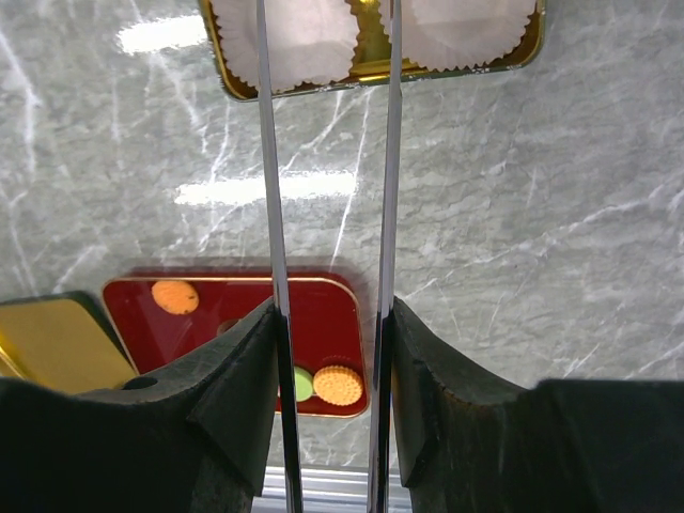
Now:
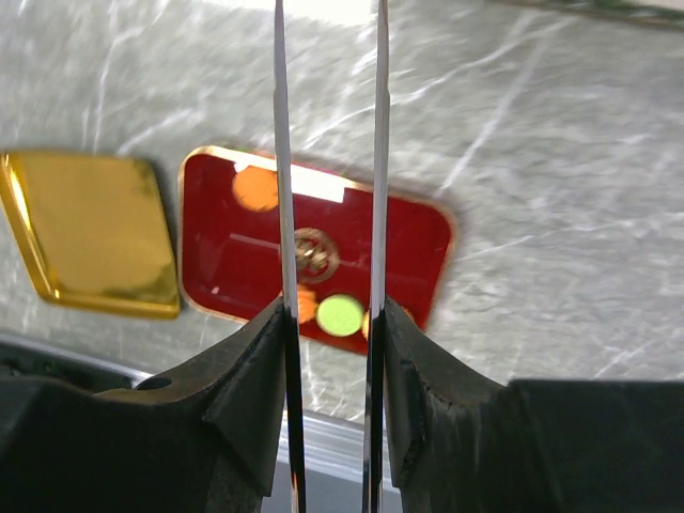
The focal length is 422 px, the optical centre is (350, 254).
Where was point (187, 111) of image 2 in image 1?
[92, 246]
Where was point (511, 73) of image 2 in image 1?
[349, 142]
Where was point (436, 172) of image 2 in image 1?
[322, 244]
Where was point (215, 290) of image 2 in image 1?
hidden
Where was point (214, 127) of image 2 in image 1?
[119, 254]
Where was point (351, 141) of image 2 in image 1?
[234, 238]
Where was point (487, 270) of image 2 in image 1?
hidden
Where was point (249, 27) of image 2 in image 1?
[108, 165]
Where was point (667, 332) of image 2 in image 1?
[610, 334]
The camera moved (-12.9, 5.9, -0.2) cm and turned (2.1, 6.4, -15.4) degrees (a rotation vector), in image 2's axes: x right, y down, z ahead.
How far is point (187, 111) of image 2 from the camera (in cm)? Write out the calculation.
In image 1: (92, 246)
Lens distortion: small
Corrected for the turn = (92, 246) rotated by (-2.1, -6.4, 15.4) degrees = (34, 181)
Parallax in x = 34 − 187 = -153 px
Pixels from centre = 34 − 350 = -316 px
Depth = (focal length × move right − pixels from centre × move ahead) ÷ parallax = (422 × (-12.9) − (-316) × (-0.2)) ÷ (-153) = (-5443.8 − 63.2) ÷ (-153) = -5507 ÷ (-153) = 36.0 cm
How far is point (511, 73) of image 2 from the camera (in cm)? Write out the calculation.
In image 1: (349, 142)
Lens distortion: small
Corrected for the turn = (349, 142) rotated by (-2.1, -6.4, 15.4) degrees = (330, 155)
Parallax in x = 330 − 511 = -181 px
Pixels from centre = 330 − 350 = -20 px
Depth = (focal length × move right − pixels from centre × move ahead) ÷ parallax = (422 × (-12.9) − (-20) × (-0.2)) ÷ (-181) = (-5443.8 − 4) ÷ (-181) = -5447.8 ÷ (-181) = 30.1 cm
